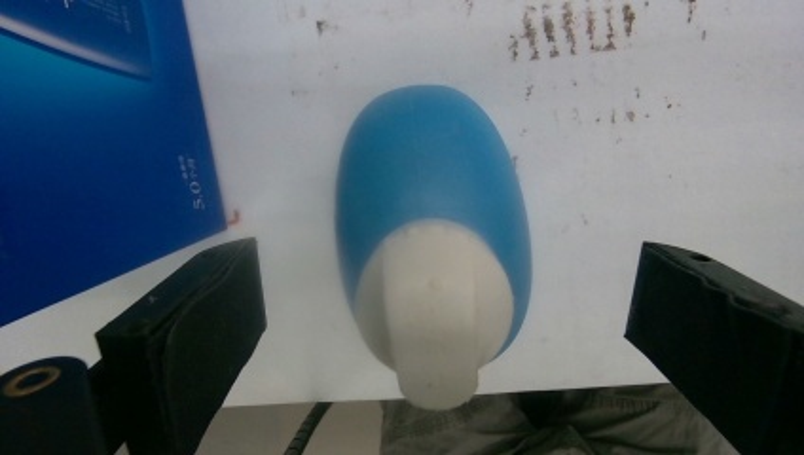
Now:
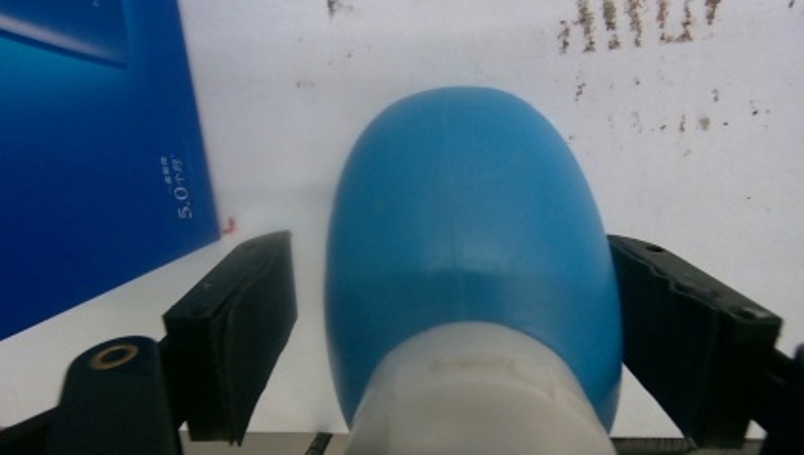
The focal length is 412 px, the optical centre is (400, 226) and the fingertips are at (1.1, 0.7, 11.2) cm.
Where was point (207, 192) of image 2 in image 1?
[215, 187]
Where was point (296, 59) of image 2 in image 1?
[291, 72]
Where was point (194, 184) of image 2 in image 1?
[204, 180]
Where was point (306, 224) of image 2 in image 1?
[303, 213]
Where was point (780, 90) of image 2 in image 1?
[687, 87]
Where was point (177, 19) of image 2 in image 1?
[187, 39]
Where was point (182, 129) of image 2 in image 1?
[193, 133]
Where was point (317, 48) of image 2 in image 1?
[309, 62]
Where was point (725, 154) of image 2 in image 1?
[649, 141]
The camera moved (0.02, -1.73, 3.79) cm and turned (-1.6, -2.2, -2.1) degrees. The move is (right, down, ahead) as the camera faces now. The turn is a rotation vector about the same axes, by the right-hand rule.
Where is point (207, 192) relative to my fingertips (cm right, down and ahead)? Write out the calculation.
Same point in image 1: (215, 187)
Lens distortion: small
With the camera's turn undone = (215, 187) rotated by (1.6, 2.2, 2.1) degrees = (235, 170)
Disparity in x = 235 − 207 = 28 px
Pixels from centre = 235 − 400 = -165 px
Depth = (focal length × move right − pixels from centre × move ahead) / disparity = (412 × 0.02 − (-165) × 3.79) / 28 = (8.24 − (-625.35)) / 28 = 633.59 / 28 = 22.6 cm
Right of the camera = (x − centre x) × depth / focal length = (207 − 400) × 22.6 / 412 = -10.6 cm
Down from the camera = (y − centre y) × depth / focal length = (192 − 226) × 22.6 / 412 = -1.9 cm
Offset = (right, down, depth) − fingertips = (-10.6, -1.9, 22.6) − (1.1, 0.7, 11.2) = (-11.7, -2.6, 11.4) cm
Between the fingers? no
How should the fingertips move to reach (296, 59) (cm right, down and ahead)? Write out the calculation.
Same point in image 1: (291, 72)
Lens distortion: small, but there's too little parallax to triangulate reliably
Depth by eye ≈ 21.8 cm
Right of the camera = (x − centre x) × depth / focal length = (296 − 400) × 21.8 / 412 = -5.5 cm
Down from the camera = (y − centre y) × depth / focal length = (59 − 226) × 21.8 / 412 = -8.8 cm
Offset = (right, down, depth) − fingertips = (-5.5, -8.8, 21.8) − (1.1, 0.7, 11.2) = (-6.6, -9.5, 10.6) cm
Between the fingers? no
